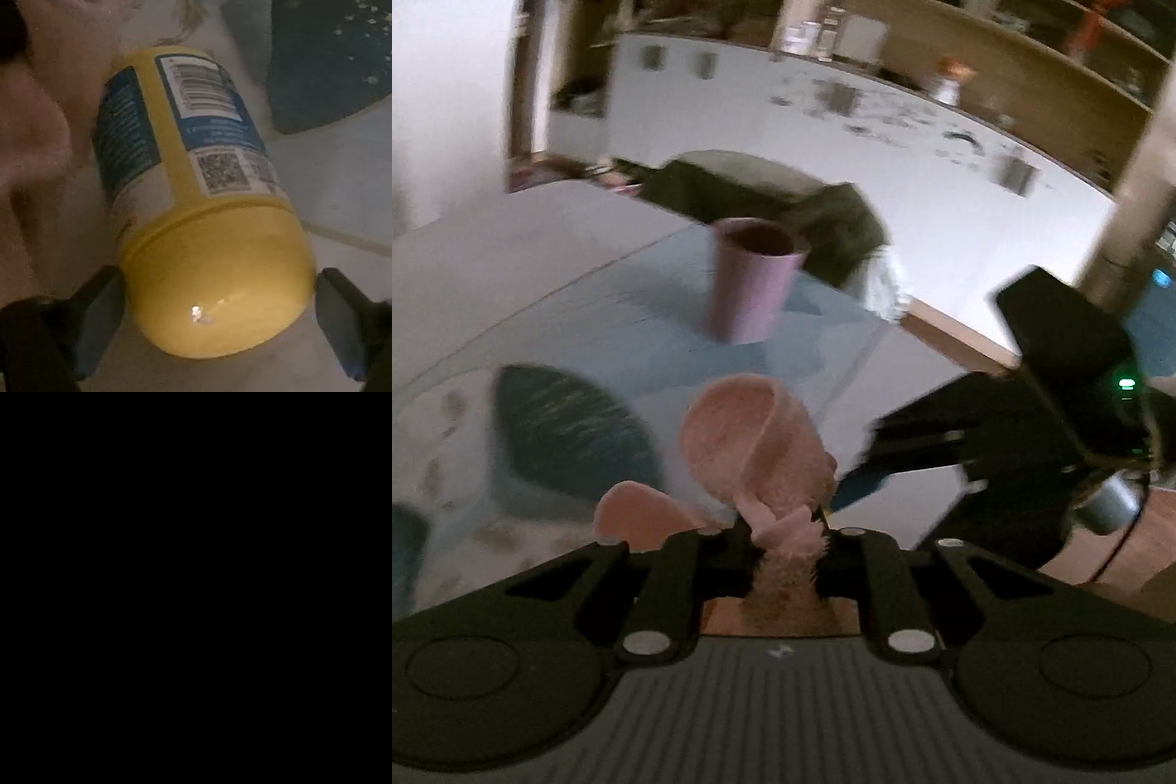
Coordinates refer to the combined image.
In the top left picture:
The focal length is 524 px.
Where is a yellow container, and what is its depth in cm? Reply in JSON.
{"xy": [206, 205], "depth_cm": 13.3}
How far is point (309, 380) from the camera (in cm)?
17.5
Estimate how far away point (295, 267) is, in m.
0.131
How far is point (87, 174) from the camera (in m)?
0.251
